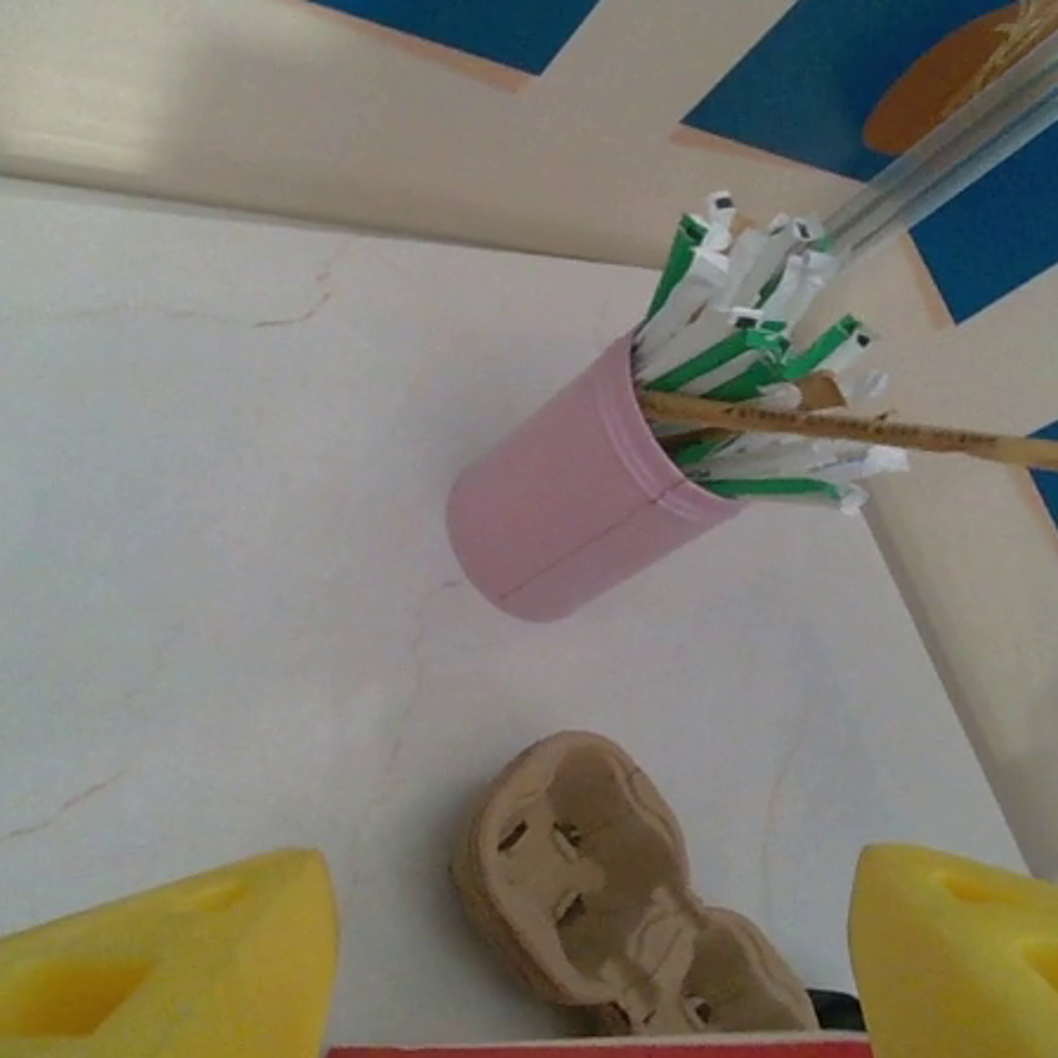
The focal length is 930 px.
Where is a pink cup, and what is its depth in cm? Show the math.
Pixel: (579, 499)
Endpoints: (525, 422), (629, 577)
Apparent span = sqrt((629 - 525)^2 + (577 - 422)^2) = 187 px
Actual span ≈ 9.6 cm
Distance from the camera = focal length * actual span / apparent span = 930 * 9.6 / 187 = 47.7 cm
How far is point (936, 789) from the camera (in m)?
0.713
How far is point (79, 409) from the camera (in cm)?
41.5
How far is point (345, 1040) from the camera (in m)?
0.377
